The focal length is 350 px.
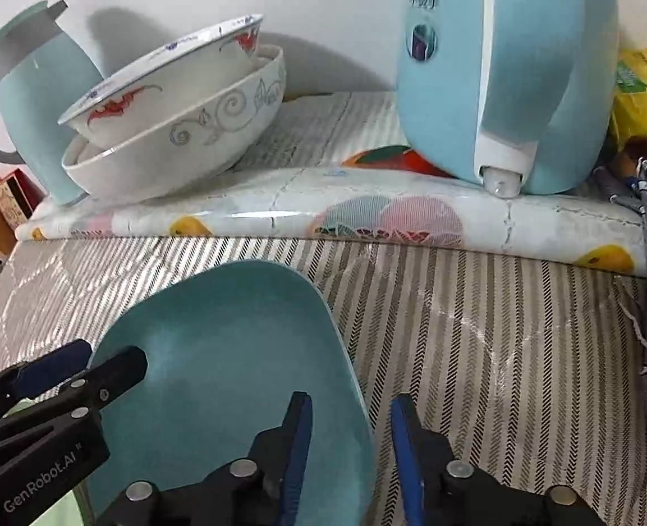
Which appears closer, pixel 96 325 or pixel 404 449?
pixel 404 449

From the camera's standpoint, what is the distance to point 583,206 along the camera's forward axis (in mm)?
145

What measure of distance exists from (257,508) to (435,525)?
39mm

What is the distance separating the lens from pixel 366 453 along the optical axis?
105mm

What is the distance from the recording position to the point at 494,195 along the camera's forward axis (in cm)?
16.0

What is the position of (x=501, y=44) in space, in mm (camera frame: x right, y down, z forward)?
(53, -72, 83)

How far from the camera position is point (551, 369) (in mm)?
129

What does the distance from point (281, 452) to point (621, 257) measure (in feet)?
0.60

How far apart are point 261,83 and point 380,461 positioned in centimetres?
22.4

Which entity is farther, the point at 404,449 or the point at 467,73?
the point at 467,73

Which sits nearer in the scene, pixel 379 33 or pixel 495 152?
pixel 495 152

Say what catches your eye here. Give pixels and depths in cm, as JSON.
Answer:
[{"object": "teal plate", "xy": [233, 360], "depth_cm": 16.0}]

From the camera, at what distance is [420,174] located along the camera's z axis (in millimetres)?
199

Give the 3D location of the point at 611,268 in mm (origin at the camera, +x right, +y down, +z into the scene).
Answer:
(153, -4, 138)

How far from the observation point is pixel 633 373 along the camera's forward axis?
0.375ft

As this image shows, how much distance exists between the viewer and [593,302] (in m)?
0.14

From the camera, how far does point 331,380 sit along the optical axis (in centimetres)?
13.4

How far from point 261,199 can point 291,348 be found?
90mm
